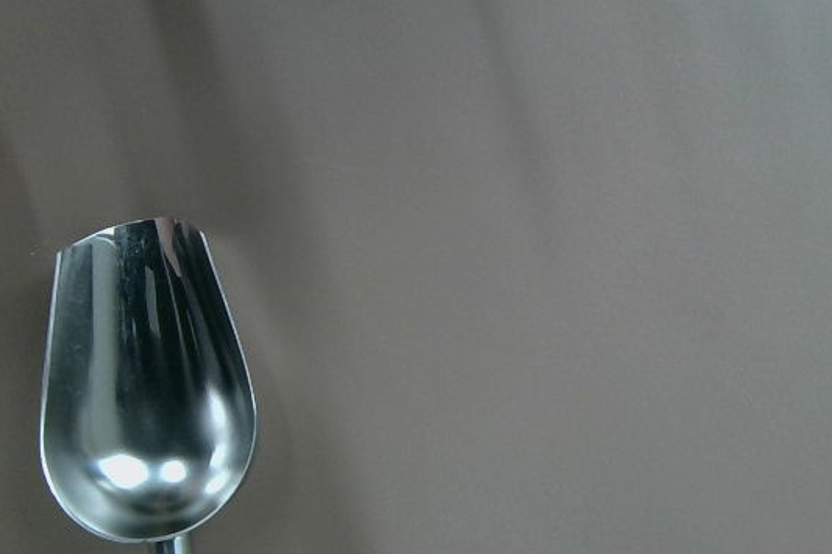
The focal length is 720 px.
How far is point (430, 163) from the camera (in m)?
0.360
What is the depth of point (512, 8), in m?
0.358
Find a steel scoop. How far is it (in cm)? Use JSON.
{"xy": [149, 401], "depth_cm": 33.3}
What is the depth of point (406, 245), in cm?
36.2
